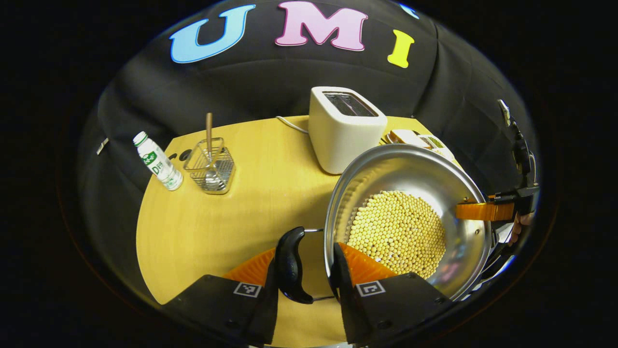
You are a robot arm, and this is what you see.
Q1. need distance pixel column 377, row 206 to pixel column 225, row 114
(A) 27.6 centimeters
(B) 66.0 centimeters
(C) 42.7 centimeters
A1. B

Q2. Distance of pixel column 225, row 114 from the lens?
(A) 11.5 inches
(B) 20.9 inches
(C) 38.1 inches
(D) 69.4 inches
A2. B

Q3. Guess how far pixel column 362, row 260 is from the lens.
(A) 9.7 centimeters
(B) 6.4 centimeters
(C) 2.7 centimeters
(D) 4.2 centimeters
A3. A

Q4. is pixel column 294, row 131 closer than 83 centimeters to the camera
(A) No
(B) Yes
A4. B

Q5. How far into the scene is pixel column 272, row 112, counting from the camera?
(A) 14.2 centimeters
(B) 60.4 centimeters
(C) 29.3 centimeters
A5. B

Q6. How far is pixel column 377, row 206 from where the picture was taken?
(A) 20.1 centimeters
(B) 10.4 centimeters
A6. A

